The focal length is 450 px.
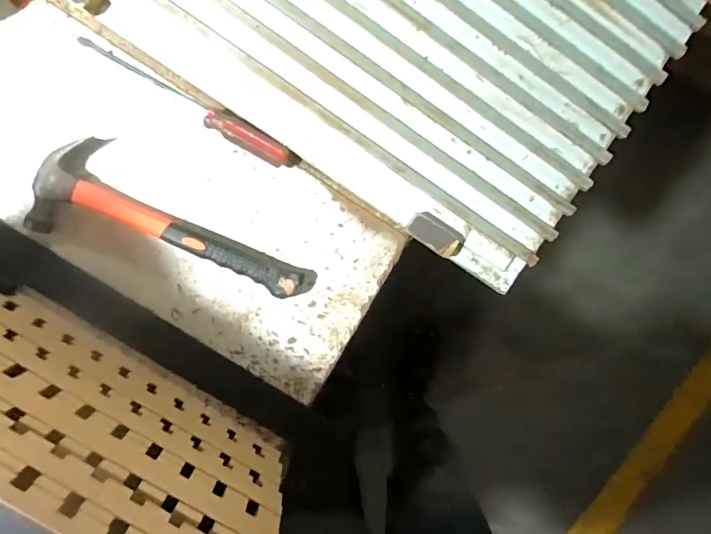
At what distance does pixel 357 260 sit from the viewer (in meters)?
0.455

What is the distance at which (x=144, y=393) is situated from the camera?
0.415m

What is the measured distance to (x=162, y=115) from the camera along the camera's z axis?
1.420ft

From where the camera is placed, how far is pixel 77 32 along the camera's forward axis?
1.377 feet

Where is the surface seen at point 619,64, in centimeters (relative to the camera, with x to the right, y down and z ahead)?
(25.4, -19.6, 44.1)

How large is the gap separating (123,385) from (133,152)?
225 millimetres

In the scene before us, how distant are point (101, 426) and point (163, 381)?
4.45 inches

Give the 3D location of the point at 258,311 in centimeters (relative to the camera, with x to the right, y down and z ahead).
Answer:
(-9.9, 4.5, 45.2)

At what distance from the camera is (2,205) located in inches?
16.80

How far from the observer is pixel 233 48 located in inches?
16.20

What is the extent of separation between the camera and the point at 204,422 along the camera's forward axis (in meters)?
0.432

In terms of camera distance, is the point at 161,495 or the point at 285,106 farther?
the point at 285,106

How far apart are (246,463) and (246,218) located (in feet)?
0.769

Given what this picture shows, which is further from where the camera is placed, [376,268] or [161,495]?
[376,268]

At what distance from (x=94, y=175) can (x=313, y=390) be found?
30.7cm

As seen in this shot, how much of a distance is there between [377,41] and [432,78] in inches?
2.46

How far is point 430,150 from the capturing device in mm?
437

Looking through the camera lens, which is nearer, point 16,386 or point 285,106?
point 16,386

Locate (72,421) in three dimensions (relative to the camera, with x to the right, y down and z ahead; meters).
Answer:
(-0.210, 0.114, 0.325)

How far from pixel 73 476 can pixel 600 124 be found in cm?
53.1

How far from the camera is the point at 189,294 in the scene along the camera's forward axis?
454 millimetres
